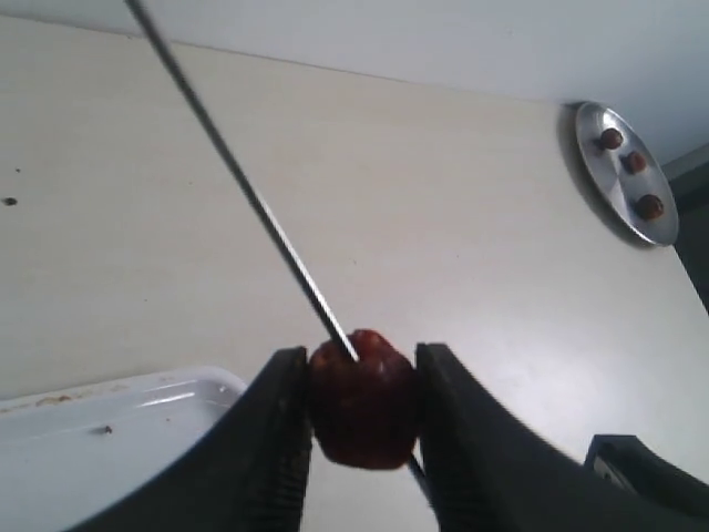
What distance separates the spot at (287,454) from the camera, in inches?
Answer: 3.6 inches
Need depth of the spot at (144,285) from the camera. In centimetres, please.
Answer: 28.3 centimetres
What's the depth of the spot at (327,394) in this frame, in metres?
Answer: 0.111 metres
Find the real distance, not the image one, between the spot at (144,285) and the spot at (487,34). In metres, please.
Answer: 0.369 metres
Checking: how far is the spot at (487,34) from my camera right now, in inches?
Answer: 19.2 inches
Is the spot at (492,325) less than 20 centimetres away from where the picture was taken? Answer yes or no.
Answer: No
